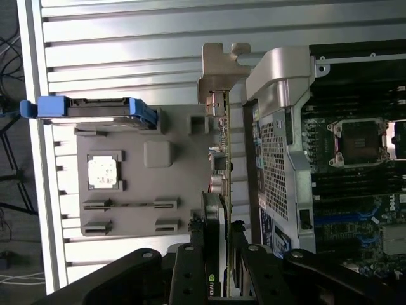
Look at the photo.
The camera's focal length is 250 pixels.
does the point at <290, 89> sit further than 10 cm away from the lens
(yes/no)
Yes.
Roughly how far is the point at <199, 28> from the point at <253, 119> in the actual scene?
I'd say 17.1 cm.
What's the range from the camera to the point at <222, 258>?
The point at <222, 258> sits about 13.8 cm away.
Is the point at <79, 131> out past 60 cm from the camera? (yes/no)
No.
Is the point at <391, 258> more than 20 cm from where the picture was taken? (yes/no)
Yes.
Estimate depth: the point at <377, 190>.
That's 39.0 cm.
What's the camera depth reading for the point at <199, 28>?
About 40.1 cm.
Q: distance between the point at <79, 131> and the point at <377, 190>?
That's roughly 46.3 cm.
